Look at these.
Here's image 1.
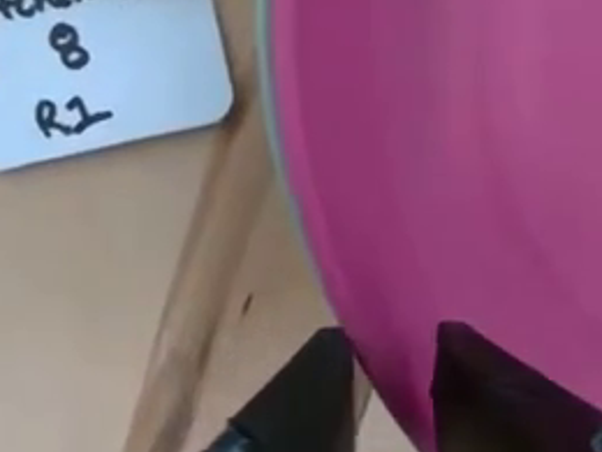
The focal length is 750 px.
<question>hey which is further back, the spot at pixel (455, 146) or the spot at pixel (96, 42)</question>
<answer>The spot at pixel (96, 42)</answer>
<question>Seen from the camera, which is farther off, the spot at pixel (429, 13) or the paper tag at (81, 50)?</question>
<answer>The paper tag at (81, 50)</answer>
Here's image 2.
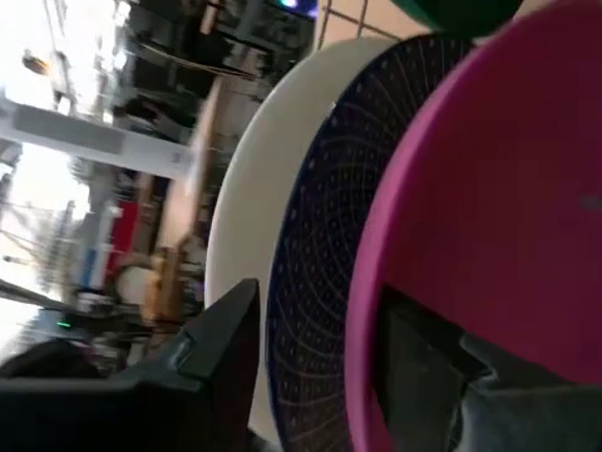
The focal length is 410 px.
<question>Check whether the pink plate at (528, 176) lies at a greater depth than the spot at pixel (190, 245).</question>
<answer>No</answer>
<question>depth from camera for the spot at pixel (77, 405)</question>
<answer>Around 0.033m</answer>
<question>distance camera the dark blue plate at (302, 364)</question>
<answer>Around 0.131m</answer>
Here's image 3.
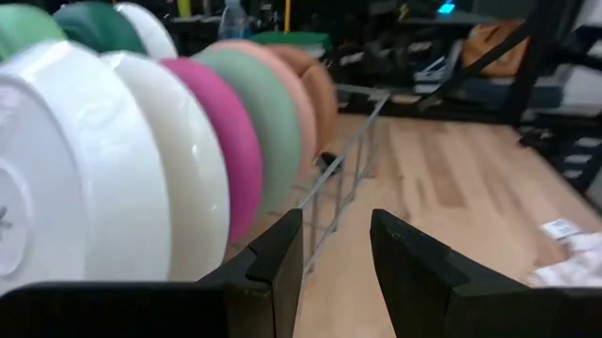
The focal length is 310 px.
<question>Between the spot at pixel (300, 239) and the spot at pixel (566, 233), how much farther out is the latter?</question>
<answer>Around 0.324m</answer>
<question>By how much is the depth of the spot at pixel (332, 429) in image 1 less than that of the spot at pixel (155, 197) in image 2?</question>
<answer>3.396m</answer>
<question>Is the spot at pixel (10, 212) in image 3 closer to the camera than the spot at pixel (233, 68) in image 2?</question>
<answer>Yes</answer>
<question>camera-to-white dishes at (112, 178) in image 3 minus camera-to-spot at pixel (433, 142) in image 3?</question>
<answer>Around -0.513m</answer>
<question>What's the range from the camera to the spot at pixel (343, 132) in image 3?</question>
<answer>Around 0.694m</answer>
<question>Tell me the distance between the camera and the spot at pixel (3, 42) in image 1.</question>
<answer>Around 0.139m</answer>
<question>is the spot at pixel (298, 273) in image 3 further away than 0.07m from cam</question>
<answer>Yes</answer>
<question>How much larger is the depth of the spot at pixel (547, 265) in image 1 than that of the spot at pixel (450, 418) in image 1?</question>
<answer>Around 0.026m</answer>
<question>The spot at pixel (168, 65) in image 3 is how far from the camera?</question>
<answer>Around 0.260m</answer>
